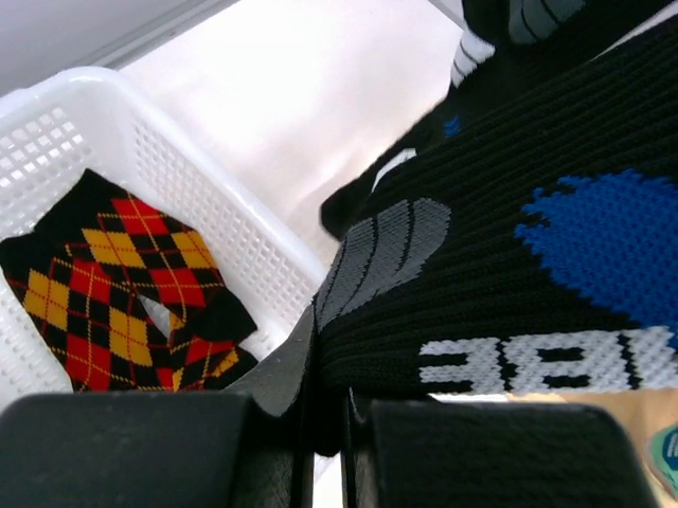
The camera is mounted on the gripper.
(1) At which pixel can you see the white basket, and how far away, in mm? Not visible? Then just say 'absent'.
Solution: (128, 180), 382 mm
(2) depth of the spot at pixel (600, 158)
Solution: 76 mm
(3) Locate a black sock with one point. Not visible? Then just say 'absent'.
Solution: (509, 286)
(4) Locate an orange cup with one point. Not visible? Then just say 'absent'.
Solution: absent
